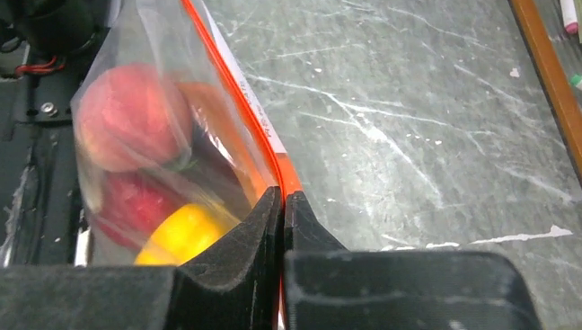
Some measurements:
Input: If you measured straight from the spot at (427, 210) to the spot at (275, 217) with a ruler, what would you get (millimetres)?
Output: 280 millimetres
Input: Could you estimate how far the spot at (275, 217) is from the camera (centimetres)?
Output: 11.3 centimetres
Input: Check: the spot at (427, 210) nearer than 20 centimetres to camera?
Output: no
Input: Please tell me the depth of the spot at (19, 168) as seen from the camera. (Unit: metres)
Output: 0.350 metres
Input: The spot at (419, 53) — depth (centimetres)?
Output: 42.7 centimetres
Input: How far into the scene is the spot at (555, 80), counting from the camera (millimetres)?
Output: 395 millimetres
